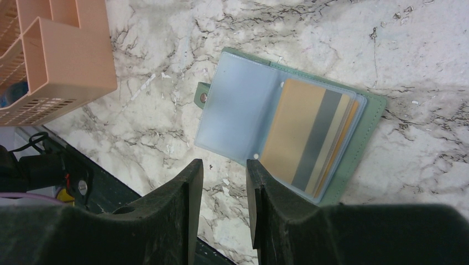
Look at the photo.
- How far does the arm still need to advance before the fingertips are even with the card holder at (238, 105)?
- 0.085 m.
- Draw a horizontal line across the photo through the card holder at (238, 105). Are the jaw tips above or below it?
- Below.
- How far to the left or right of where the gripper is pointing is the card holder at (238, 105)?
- Right by 0.009 m.
